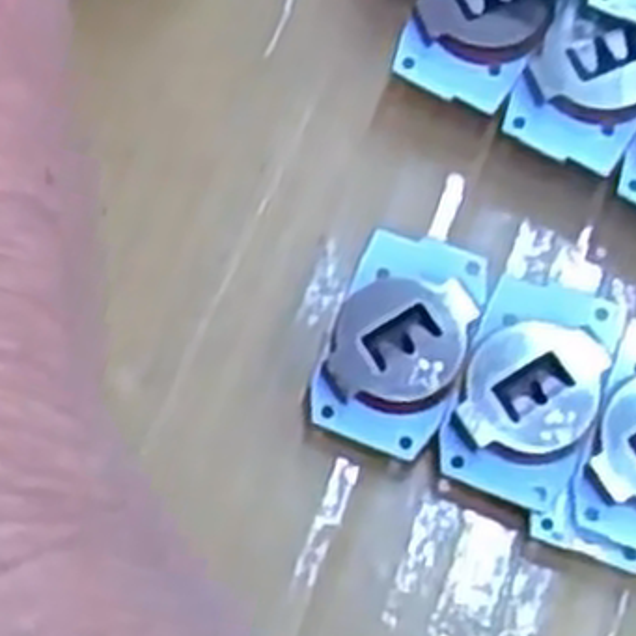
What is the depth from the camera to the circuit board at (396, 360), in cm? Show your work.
Edges: (439, 241), (361, 447)
True size across the line of sight ~ 3.0 cm
Size in the image = sqrt((439 - 361)**2 + (447 - 241)**2) = 220 px
Focal length ~ 1450 px
Depth = focal length * true size / size in the image = 1450 * 3.0 / 220 = 19.8 cm
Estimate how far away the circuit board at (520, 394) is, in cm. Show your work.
Edges: (566, 287), (491, 498)
True size across the line of sight ~ 2.9 cm
Size in the image = sqrt((566 - 491)**2 + (498 - 287)**2) = 224 px
Depth = focal length * true size / size in the image = 1450 * 2.9 / 224 = 18.8 cm
